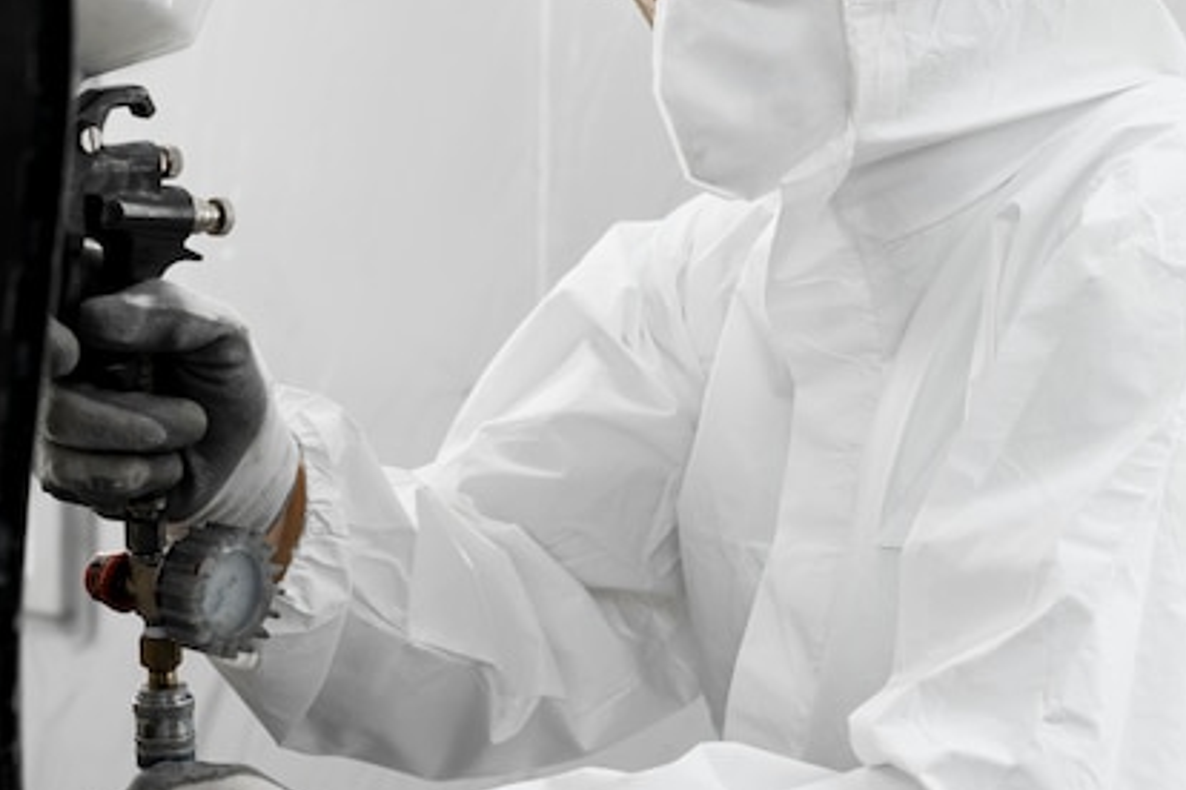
Along the viewing direction, how far away is the pressure gauge?
Answer: approximately 1.22 meters
Along the viewing direction, how far away is the black glove @ (164, 425)?
Answer: approximately 1.24 meters
Along the viewing direction, how far away is the spray paint gun @ (136, 1)?
Answer: approximately 1.06 meters
Along the viewing direction, how far away is the white face mask?
Answer: approximately 1.47 meters
